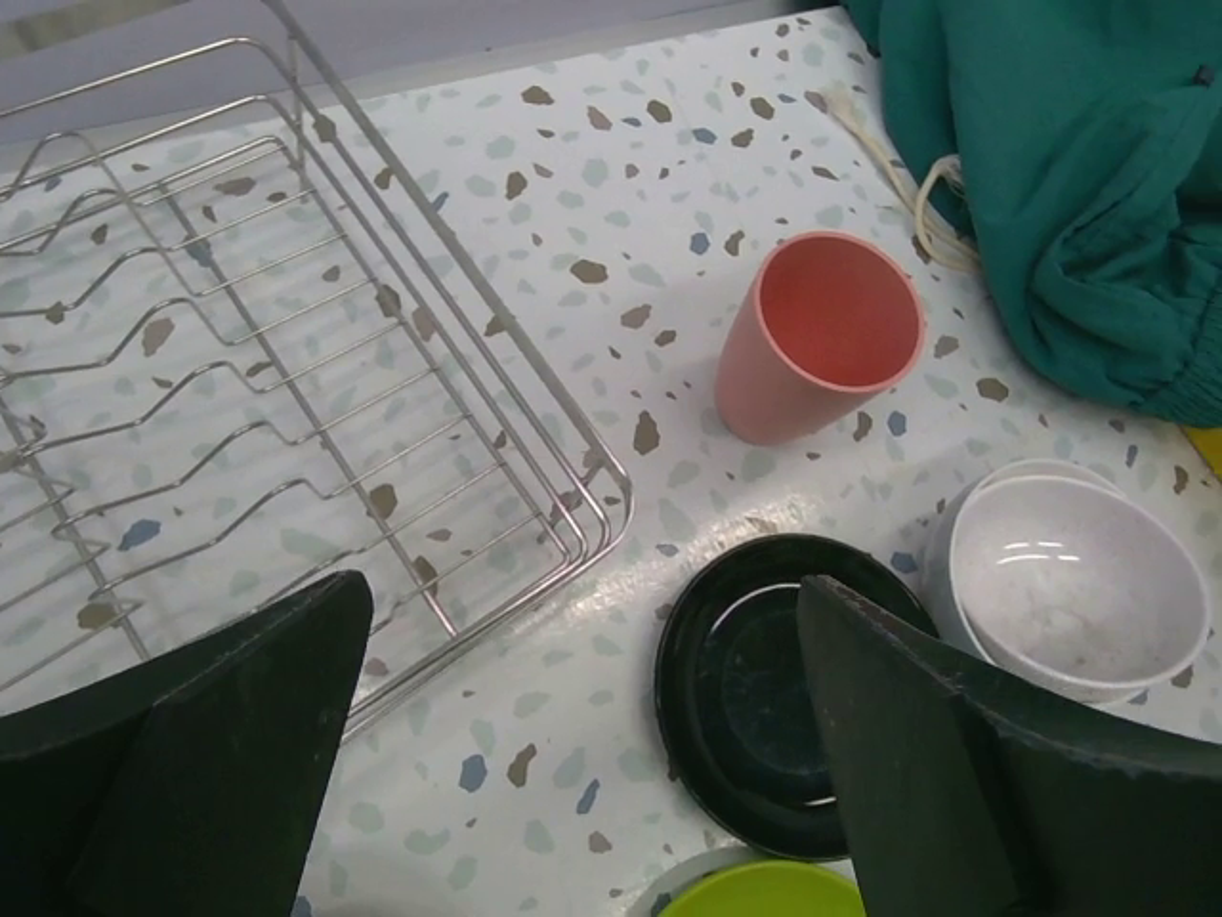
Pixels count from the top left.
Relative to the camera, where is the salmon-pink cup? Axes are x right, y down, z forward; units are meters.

0.103, -0.069, 0.371

